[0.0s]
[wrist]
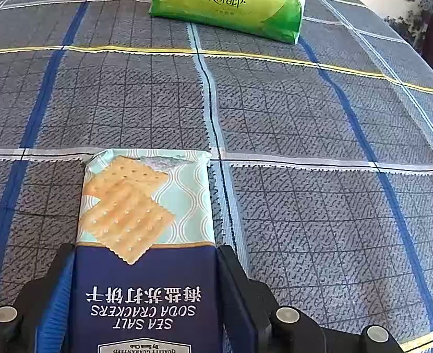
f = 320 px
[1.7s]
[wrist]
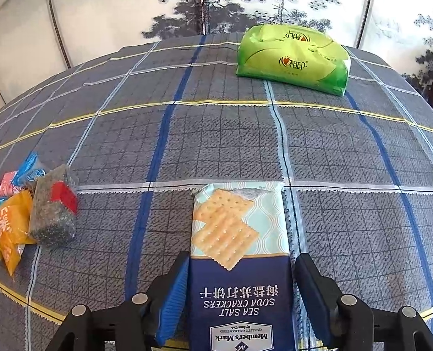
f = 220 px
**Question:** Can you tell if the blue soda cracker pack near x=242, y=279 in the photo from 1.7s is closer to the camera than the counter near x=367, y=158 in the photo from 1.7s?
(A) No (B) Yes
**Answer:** B

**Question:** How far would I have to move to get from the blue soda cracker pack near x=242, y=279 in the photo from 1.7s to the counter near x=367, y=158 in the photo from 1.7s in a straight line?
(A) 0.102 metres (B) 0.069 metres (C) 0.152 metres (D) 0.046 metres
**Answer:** C

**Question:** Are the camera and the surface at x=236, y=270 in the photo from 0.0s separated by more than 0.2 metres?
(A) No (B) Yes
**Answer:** A

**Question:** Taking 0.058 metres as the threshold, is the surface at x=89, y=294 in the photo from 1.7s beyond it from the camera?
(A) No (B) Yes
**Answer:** B

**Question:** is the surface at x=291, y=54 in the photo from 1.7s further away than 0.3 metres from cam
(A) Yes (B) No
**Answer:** B

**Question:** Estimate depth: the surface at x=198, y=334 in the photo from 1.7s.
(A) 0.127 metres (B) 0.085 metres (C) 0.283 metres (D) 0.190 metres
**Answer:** B

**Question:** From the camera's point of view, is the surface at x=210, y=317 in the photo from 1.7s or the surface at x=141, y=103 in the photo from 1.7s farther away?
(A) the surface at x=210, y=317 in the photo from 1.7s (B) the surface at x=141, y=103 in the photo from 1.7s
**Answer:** B

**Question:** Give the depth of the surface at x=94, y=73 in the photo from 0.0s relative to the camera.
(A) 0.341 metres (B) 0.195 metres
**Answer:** B

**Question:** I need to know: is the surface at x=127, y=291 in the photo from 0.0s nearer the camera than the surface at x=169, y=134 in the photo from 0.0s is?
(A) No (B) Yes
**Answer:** B

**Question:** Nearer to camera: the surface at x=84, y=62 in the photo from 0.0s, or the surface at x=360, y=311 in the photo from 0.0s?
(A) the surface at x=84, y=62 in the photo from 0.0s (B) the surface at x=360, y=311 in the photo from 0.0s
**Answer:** B

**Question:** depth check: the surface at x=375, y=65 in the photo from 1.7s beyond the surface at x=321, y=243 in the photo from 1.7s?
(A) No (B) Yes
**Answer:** B

